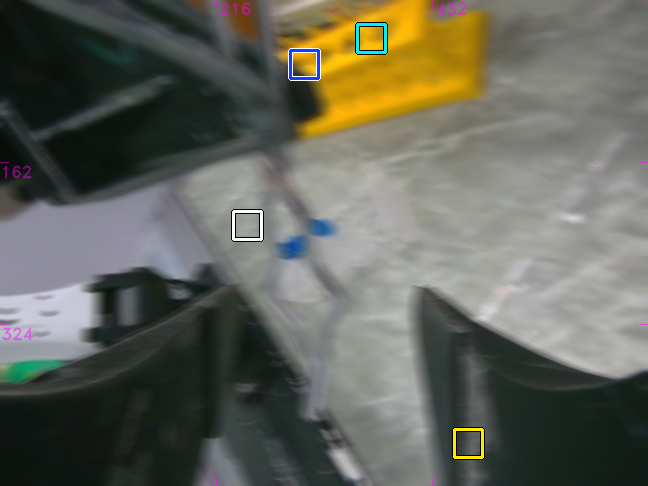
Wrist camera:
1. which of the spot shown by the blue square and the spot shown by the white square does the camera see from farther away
the spot shown by the white square
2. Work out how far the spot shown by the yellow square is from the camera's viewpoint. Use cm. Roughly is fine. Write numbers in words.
eight centimetres
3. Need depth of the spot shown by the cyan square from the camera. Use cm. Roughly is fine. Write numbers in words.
thirty-three centimetres
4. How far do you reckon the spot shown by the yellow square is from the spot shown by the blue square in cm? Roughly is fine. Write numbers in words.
thirty-seven centimetres
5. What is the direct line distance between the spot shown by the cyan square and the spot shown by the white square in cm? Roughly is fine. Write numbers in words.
twenty-nine centimetres
